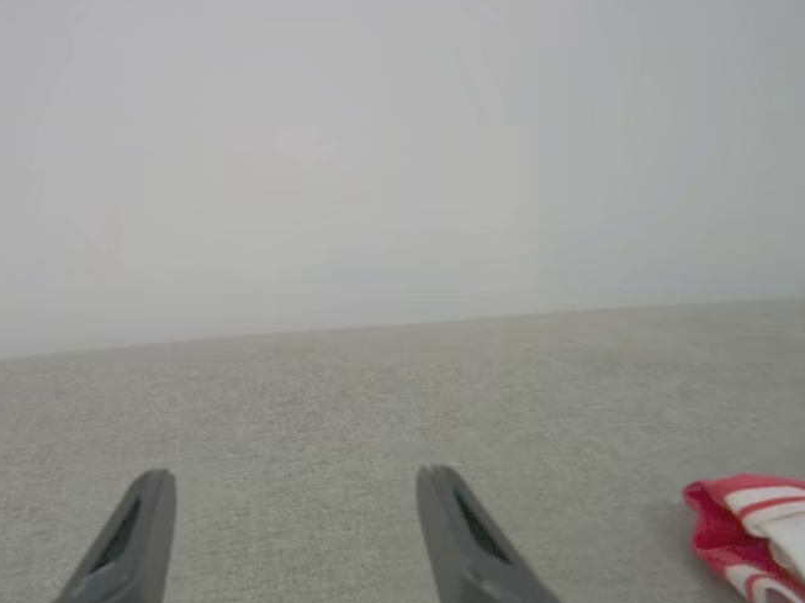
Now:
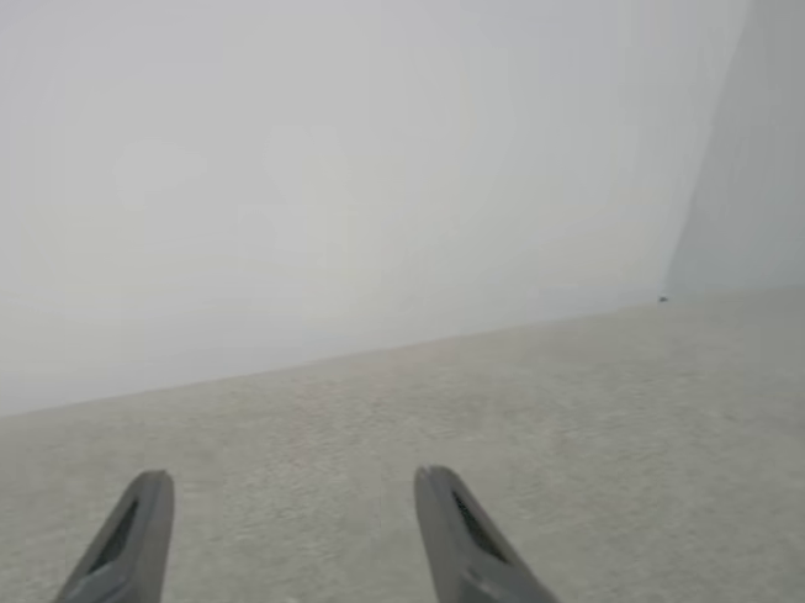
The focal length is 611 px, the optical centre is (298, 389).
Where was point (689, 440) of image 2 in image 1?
[800, 399]
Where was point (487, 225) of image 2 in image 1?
[638, 213]
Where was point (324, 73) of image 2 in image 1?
[500, 67]
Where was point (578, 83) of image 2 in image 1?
[746, 81]
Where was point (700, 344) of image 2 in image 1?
out of view
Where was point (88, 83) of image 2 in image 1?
[300, 72]
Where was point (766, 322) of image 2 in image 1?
out of view
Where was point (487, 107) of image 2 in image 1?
[651, 102]
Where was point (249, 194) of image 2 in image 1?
[420, 171]
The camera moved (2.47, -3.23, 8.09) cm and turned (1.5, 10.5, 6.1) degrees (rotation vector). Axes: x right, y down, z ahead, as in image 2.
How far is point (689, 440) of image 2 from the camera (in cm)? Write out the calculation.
Same point in image 1: (800, 399)
Lens distortion: too large to triangulate
Estimated depth ≈ 26.0 cm
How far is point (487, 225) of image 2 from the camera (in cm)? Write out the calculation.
Same point in image 1: (638, 213)
Lens distortion: small
Without the rotation = (638, 213) rotated by (-1.5, -10.5, -6.1) degrees = (484, 216)
Parallax in y = 216 - 225 = -9 px, too small to triangulate
Estimated depth ≈ 56.7 cm
